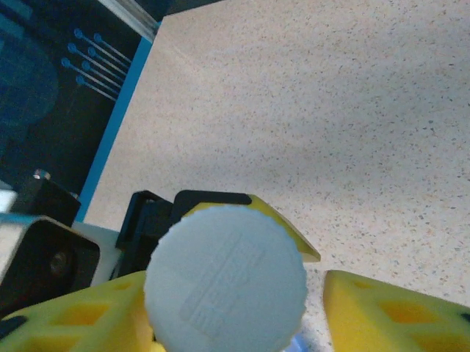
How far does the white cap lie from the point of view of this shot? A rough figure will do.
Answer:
0.07 m
